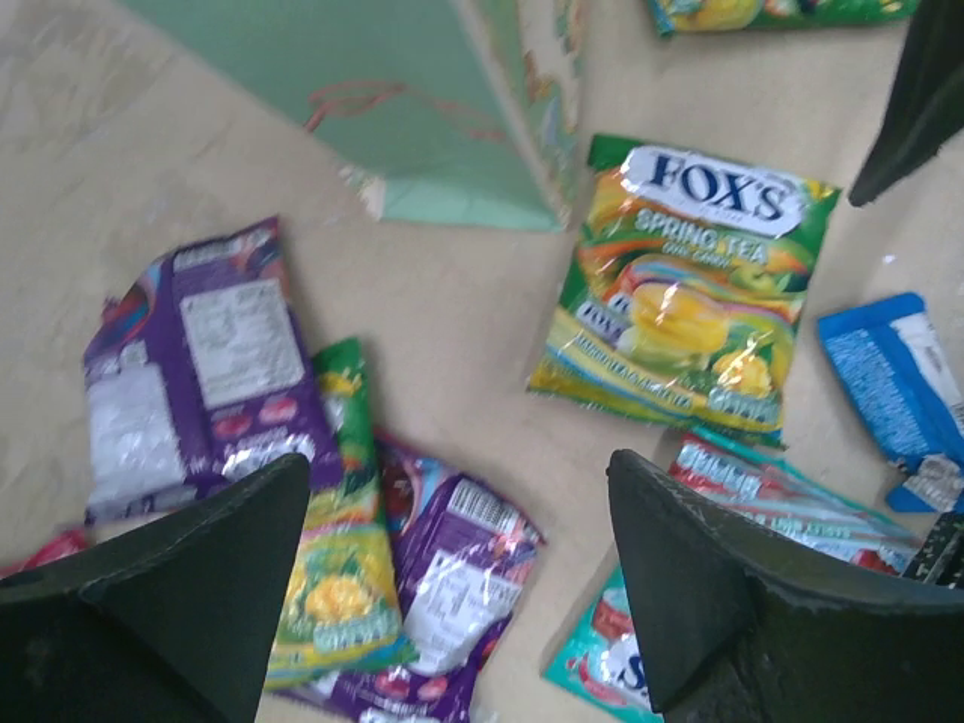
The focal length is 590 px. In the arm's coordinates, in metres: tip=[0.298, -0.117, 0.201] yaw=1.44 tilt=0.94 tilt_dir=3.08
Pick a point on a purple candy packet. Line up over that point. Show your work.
Purple candy packet: pixel (202, 392)
Where the gripper would land: (504, 445)
Offset right in the image ≈ -0.151 m
Offset up in the image ≈ 0.028 m
Image right, in the arm's axes = (cos(yaw), sin(yaw)) = (cos(1.44), sin(1.44)) = (0.130, 0.991)
Image up, in the arm's axes = (-sin(yaw), cos(yaw)) = (-0.991, 0.130)
Move = offset right * image right + offset up * image up = -0.151 * (0.130, 0.991) + 0.028 * (-0.991, 0.130) = (-0.047, -0.146) m
Target = tip + move = (0.298, -0.117) + (-0.047, -0.146) = (0.251, -0.263) m
Length of the move = sqrt((-0.047)^2 + (-0.146)^2) = 0.153 m
Lined up before moving (within 0.02 m)? 0.153 >= 0.02, so no
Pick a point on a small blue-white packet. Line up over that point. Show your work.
Small blue-white packet: pixel (881, 345)
Where the gripper would land: (504, 445)
Offset right in the image ≈ 0.202 m
Offset up in the image ≈ 0.053 m
Image right, in the arm's axes = (cos(yaw), sin(yaw)) = (cos(1.44), sin(1.44)) = (0.130, 0.991)
Image up, in the arm's axes = (-sin(yaw), cos(yaw)) = (-0.991, 0.130)
Move = offset right * image right + offset up * image up = 0.202 * (0.130, 0.991) + 0.053 * (-0.991, 0.130) = (-0.026, 0.207) m
Target = tip + move = (0.298, -0.117) + (-0.026, 0.207) = (0.272, 0.090) m
Length of the move = sqrt((-0.026)^2 + 0.207^2) = 0.209 m
Lined up before moving (within 0.02 m)? 0.209 >= 0.02, so no
